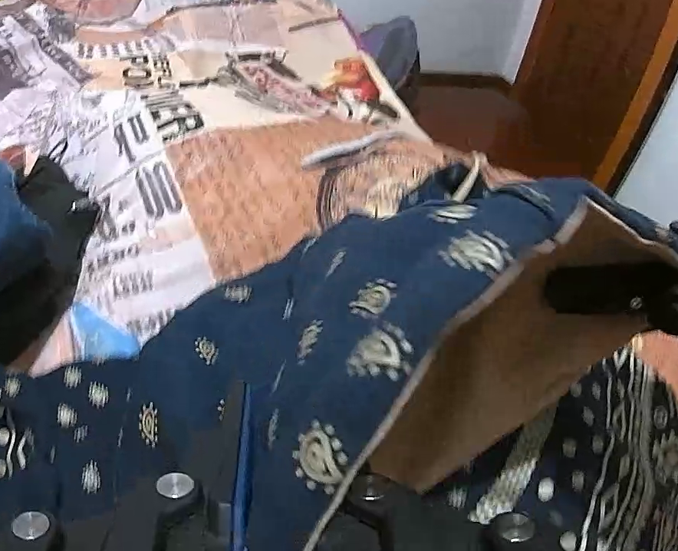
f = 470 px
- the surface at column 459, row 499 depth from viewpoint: 8 in
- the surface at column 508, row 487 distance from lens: 8 in
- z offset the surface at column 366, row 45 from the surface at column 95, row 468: 51 in
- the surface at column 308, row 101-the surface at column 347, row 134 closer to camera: the surface at column 347, row 134
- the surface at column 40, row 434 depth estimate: 8 in
